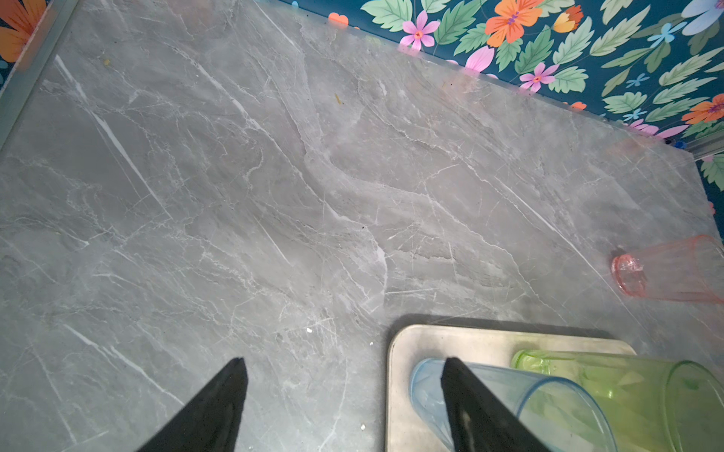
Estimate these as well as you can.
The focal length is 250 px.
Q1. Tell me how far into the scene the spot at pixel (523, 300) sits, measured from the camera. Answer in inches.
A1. Somewhere near 13.7 in.

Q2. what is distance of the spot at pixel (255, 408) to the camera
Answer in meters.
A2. Roughly 0.238 m from the viewpoint.

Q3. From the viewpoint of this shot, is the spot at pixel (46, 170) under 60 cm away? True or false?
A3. True

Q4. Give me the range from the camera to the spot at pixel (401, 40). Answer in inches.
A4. Close to 16.9 in.

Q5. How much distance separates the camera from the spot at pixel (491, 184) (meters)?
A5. It's about 0.386 m away.

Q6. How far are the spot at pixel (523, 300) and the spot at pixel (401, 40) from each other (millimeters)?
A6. Straight line: 427 mm.

